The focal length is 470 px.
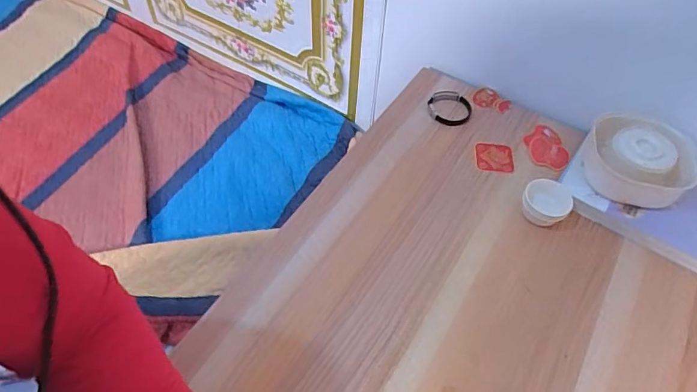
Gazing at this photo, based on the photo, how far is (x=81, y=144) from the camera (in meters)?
1.11

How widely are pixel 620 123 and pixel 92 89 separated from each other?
1.20 m

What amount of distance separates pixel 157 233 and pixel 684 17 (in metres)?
0.96

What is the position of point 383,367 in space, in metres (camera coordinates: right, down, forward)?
(0.038, 0.188, 0.517)

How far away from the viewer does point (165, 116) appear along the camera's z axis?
3.803 ft

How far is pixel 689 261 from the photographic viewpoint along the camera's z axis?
605 millimetres

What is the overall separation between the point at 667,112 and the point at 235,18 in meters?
0.90

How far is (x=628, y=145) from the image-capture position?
0.63m

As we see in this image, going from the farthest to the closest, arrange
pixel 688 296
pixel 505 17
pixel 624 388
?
1. pixel 505 17
2. pixel 688 296
3. pixel 624 388

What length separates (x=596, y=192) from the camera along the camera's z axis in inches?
25.63

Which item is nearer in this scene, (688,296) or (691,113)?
(688,296)

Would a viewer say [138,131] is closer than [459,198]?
No

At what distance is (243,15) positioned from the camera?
107.2 centimetres

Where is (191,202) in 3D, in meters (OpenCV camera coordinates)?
(-0.331, 0.015, 0.993)

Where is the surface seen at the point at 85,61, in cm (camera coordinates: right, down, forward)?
(-71.4, -36.7, 128.3)

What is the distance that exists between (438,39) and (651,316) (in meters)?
0.68

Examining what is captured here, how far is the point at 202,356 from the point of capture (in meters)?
0.51

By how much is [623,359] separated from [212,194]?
785mm

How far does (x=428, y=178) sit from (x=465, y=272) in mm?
154

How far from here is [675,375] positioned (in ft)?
1.71

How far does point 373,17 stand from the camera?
888 mm

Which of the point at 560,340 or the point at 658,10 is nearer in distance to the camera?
the point at 560,340

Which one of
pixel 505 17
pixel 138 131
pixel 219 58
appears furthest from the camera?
pixel 219 58
